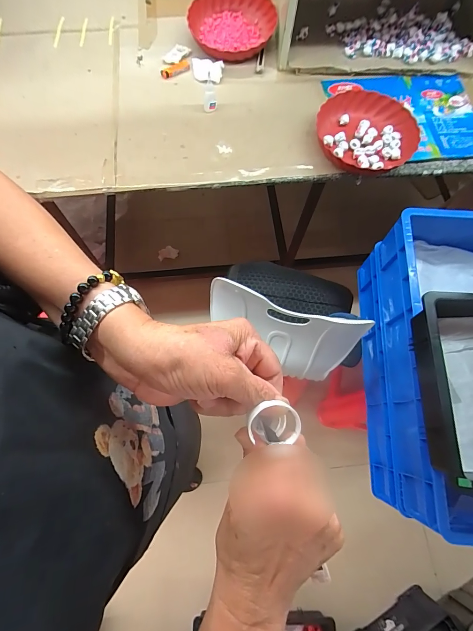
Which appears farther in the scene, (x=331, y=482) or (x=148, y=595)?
(x=331, y=482)

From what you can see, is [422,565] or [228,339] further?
[422,565]

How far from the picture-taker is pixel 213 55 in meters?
0.864

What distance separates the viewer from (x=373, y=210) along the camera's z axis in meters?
1.594

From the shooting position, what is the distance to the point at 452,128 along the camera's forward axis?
32.90 inches

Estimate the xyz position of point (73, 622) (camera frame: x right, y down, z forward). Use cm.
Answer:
(-8.4, 15.9, 15.6)

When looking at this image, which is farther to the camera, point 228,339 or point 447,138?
point 447,138

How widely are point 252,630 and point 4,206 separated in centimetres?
33.2

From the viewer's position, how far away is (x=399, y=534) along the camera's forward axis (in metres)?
1.098

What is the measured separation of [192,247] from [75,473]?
1575 millimetres

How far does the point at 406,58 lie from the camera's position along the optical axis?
0.891 m

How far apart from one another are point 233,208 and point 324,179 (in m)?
0.765

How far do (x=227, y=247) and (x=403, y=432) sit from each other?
4.101ft

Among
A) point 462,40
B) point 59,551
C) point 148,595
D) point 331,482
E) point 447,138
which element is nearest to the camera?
point 59,551

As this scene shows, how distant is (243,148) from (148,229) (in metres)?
0.943

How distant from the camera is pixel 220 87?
0.835m

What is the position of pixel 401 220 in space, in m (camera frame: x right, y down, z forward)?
(0.379, -0.217, 0.723)

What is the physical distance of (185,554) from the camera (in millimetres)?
1057

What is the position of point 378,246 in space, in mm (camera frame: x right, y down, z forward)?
(382, -186, 847)

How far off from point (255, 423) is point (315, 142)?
776mm

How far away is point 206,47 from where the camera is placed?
87.3 cm

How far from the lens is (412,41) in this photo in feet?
2.936

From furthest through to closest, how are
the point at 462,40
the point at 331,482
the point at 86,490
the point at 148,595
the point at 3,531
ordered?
1. the point at 331,482
2. the point at 148,595
3. the point at 462,40
4. the point at 86,490
5. the point at 3,531
